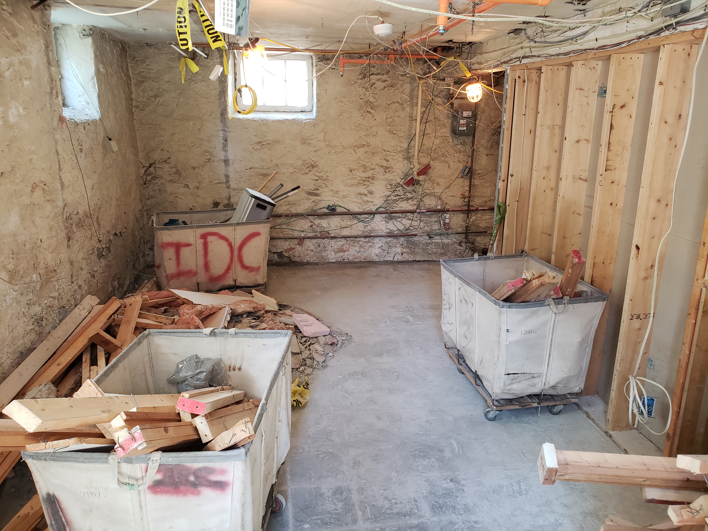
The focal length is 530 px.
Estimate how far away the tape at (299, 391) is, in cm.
353.3
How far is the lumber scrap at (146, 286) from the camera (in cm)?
489.6
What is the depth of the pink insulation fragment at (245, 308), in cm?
478.0
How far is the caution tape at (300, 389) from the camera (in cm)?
353.3
